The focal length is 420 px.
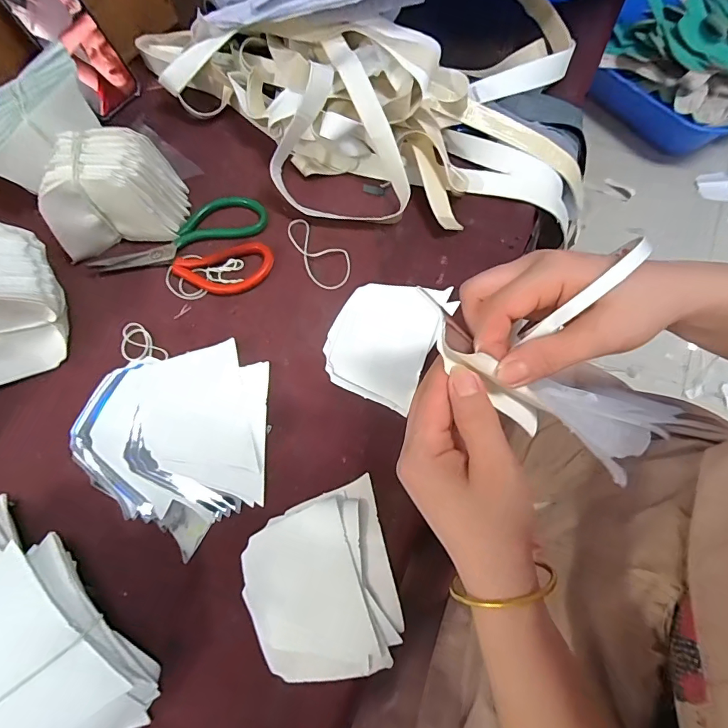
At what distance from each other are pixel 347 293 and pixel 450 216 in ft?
0.453

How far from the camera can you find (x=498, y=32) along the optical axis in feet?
1.735

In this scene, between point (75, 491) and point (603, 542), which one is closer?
point (603, 542)

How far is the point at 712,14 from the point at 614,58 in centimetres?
26.2

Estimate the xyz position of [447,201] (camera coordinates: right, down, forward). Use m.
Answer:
(0.089, -0.174, 0.453)

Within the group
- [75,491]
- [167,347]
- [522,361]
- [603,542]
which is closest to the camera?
[522,361]

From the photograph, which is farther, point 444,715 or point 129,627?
point 444,715

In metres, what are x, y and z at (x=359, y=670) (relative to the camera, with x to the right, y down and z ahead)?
(-0.004, 0.229, 0.316)

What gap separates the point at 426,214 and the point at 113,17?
0.456m

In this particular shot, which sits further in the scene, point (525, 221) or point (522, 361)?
point (525, 221)

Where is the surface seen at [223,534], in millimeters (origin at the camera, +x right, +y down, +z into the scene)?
(-117, 142, 353)

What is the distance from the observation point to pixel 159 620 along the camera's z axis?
0.335 metres

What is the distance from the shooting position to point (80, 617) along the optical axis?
28.4cm

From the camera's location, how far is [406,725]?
1.281ft

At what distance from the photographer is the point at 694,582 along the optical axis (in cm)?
22.0

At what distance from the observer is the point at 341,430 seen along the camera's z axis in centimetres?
38.2

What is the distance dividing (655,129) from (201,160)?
138.6cm

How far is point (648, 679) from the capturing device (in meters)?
0.267

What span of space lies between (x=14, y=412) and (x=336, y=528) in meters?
0.324

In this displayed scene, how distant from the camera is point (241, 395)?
388 mm

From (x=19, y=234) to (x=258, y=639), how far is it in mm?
402

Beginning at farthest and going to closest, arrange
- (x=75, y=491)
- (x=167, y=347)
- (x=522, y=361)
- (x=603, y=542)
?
(x=167, y=347) → (x=75, y=491) → (x=603, y=542) → (x=522, y=361)

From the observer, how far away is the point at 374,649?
32.0cm
